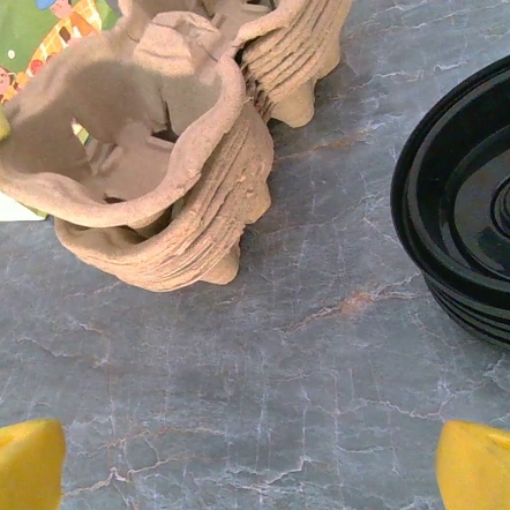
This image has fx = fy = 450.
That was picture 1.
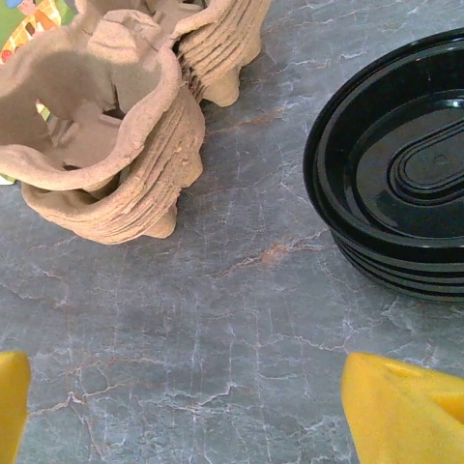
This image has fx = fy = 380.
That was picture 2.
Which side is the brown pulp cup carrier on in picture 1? left
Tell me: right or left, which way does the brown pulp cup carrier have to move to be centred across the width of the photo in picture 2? right
